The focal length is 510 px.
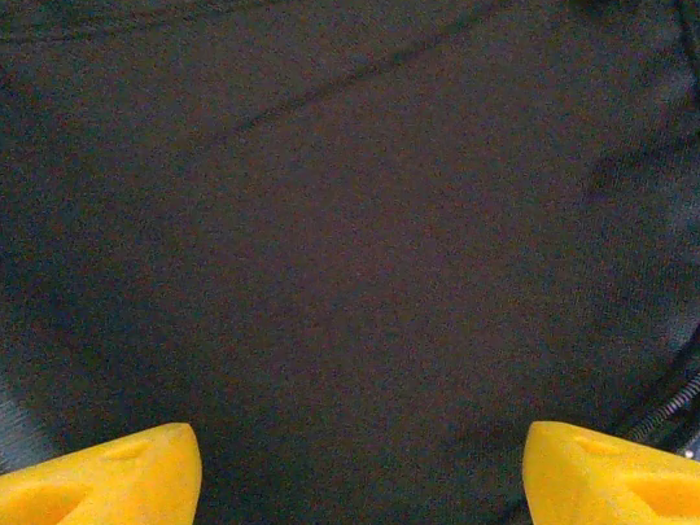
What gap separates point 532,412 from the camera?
0.637ft

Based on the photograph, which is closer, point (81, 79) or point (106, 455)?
point (106, 455)

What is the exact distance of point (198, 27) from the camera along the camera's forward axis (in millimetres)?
148

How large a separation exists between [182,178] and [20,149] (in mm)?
41

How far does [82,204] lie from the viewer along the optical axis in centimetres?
13.7

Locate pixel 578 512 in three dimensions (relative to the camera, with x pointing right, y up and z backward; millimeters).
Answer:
(33, -36, -73)

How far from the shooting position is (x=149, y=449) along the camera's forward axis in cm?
8.0

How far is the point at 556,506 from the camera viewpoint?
81 millimetres

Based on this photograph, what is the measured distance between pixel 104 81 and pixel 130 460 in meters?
0.106

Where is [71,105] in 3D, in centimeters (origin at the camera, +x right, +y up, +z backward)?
(-7.4, 4.2, -13.6)

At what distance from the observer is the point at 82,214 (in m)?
0.137

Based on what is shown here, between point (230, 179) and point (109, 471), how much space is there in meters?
0.096

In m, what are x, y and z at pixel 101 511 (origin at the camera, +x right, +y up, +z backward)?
(-0.031, -0.031, -0.064)

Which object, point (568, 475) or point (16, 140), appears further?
point (16, 140)

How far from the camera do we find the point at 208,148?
0.490ft

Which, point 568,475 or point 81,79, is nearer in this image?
point 568,475

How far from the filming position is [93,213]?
0.139m

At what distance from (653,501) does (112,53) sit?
15.7 centimetres

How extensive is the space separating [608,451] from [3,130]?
152 millimetres

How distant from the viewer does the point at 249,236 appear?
0.508 ft
